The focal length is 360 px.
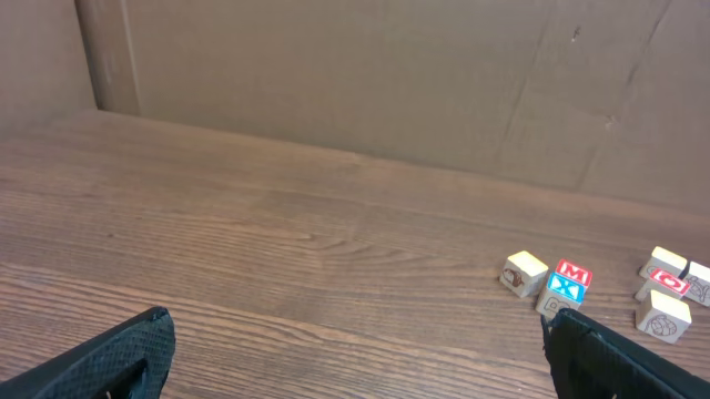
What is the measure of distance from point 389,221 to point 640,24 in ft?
1.429

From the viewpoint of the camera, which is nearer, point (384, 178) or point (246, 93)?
point (384, 178)

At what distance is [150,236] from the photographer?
14.36 inches

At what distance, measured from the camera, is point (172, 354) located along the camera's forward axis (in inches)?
3.78

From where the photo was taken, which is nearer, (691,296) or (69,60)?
(691,296)

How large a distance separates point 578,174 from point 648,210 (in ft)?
0.384

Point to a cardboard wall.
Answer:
(332,77)

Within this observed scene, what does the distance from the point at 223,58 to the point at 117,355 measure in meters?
0.609

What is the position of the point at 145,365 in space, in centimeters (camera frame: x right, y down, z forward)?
(-4.9, 3.8, 8.3)

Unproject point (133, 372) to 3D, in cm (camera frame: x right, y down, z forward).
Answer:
(-5.0, 3.9, 8.0)

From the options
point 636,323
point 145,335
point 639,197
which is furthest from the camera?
point 639,197

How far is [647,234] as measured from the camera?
1.647 feet

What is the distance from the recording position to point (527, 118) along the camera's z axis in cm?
56.1

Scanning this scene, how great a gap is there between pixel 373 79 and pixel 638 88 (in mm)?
389

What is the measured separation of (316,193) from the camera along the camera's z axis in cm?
48.4

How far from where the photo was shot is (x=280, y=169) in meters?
0.531

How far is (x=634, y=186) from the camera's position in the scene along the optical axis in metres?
0.592

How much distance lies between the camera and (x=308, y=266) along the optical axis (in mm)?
358
